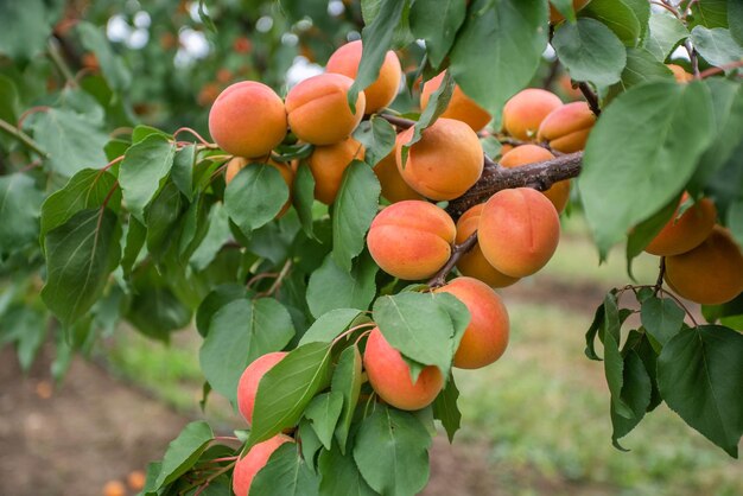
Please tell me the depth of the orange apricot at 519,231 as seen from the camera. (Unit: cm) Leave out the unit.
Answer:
57.9
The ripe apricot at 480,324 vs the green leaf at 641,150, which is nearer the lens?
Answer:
green leaf
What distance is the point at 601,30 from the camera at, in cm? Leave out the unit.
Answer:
55.7
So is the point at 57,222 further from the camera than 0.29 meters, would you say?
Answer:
yep
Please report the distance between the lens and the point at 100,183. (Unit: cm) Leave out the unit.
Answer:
68.8
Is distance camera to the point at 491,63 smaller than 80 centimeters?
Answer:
yep
